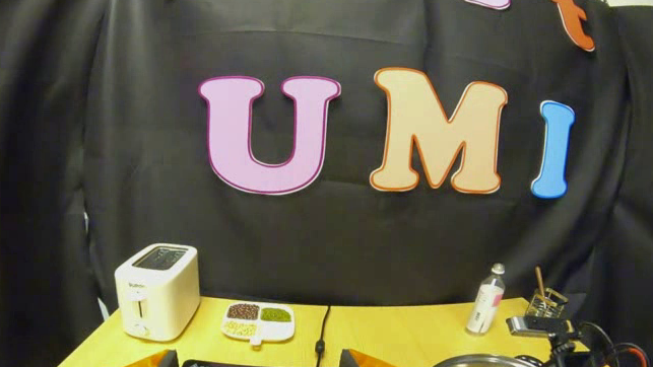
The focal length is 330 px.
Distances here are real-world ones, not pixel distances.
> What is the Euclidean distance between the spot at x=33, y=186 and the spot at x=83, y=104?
The straight-line distance between the spot at x=33, y=186 and the spot at x=83, y=104 is 291 mm.
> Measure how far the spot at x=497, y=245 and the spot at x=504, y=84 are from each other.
In the real scene, the spot at x=497, y=245 and the spot at x=504, y=84 are separated by 458 mm, point to point.
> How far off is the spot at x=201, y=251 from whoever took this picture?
Relative to the camera, the spot at x=201, y=251 sits at a depth of 711 mm.
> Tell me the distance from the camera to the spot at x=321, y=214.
The picture puts the spot at x=321, y=214 at a depth of 711 mm.
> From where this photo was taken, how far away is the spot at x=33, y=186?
The range from the camera to the spot at x=33, y=186 is 501 mm.
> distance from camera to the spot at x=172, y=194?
Seen from the camera, the spot at x=172, y=194 lies at a depth of 696 mm.
